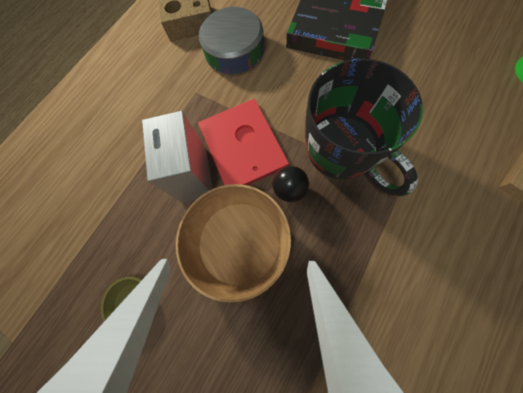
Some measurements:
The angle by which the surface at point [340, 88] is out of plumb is 4°.
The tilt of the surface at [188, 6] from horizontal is 1°.
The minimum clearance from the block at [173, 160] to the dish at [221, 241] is 0.010 metres.
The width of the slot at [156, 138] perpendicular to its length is 0.007 metres.
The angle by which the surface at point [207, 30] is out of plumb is 90°.
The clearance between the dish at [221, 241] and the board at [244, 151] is 0.011 metres.
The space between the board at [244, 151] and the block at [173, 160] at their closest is 0.004 metres.
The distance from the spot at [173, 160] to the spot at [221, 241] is 0.101 metres.
